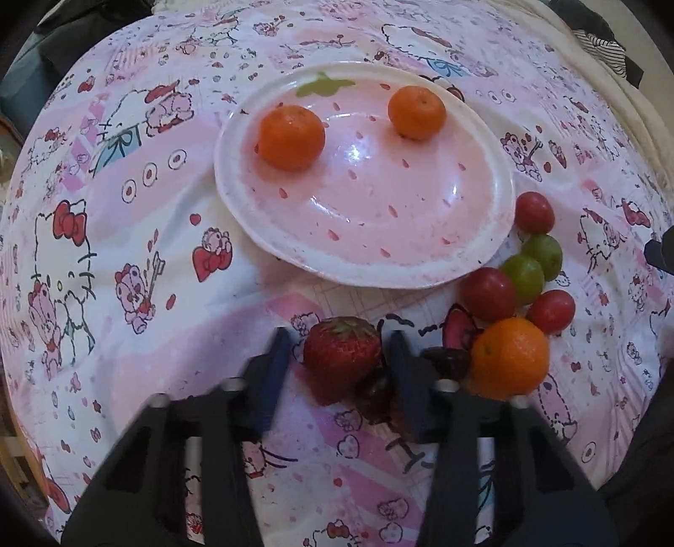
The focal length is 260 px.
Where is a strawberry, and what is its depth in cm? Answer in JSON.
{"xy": [341, 357], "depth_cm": 10.0}
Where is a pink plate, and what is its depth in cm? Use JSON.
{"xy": [497, 236], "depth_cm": 12.8}
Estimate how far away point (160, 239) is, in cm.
13.0
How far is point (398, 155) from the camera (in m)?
0.171
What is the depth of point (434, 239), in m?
0.145
